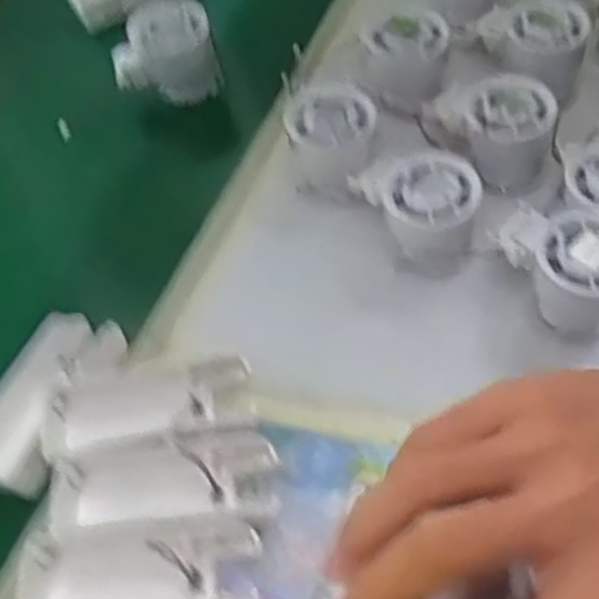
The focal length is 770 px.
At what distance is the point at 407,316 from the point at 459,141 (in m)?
0.138

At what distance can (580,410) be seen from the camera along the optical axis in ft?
0.771

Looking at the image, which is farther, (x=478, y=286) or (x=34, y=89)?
(x=34, y=89)

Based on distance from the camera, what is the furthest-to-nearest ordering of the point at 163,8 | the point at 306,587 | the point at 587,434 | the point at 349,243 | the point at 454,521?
1. the point at 163,8
2. the point at 349,243
3. the point at 306,587
4. the point at 587,434
5. the point at 454,521

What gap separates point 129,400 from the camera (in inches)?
17.54

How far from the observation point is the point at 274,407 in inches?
17.84

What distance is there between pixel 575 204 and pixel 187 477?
0.883 feet

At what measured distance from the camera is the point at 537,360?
0.459m

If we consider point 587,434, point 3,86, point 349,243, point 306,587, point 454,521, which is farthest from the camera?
point 3,86

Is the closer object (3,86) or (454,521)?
(454,521)

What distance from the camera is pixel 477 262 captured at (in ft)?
1.499

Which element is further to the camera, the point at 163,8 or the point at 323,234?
the point at 163,8

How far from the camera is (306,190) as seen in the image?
1.761ft

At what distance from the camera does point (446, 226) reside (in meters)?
0.447

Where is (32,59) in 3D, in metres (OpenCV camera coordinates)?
(-0.301, -0.274, 0.991)

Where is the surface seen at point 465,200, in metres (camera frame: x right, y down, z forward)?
(0.101, -0.058, 0.456)

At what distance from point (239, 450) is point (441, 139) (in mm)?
266

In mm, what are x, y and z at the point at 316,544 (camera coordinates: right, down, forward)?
(10, 128, 392)

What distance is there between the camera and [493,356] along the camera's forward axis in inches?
18.37

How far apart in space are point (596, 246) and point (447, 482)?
0.805ft

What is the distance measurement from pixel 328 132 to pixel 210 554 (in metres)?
0.263

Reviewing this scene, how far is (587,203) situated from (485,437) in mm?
254

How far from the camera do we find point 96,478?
425 millimetres
